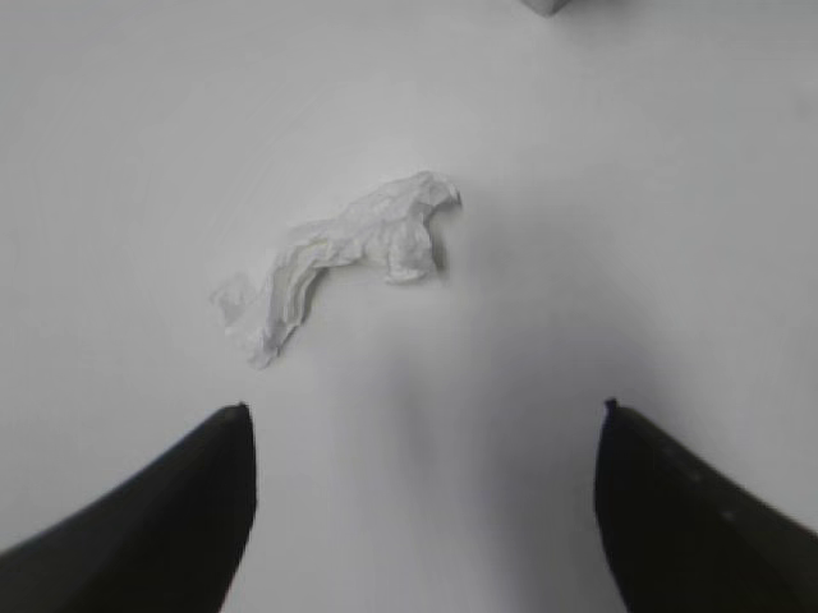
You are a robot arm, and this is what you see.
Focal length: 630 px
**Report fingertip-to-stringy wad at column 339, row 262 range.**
Approx. 13.9 cm.

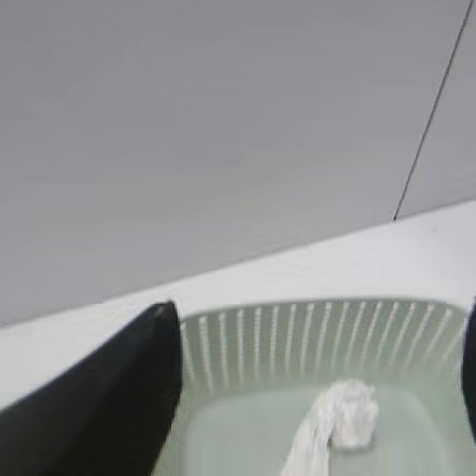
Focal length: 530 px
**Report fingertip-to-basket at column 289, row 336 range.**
Approx. 26.8 cm.

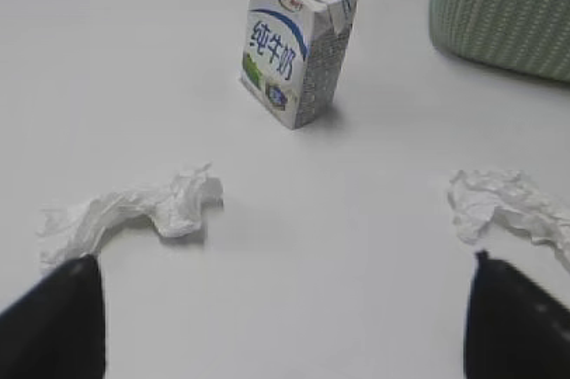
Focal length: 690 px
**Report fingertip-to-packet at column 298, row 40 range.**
Approx. 31.8 cm.

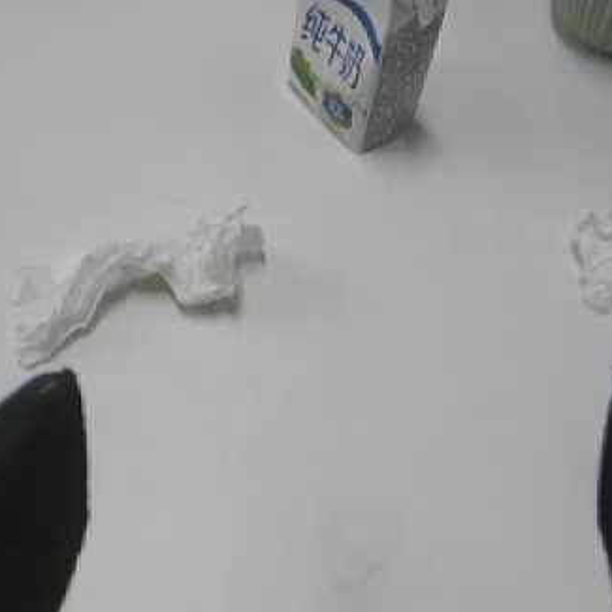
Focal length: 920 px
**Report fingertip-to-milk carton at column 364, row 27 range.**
Approx. 31.1 cm.

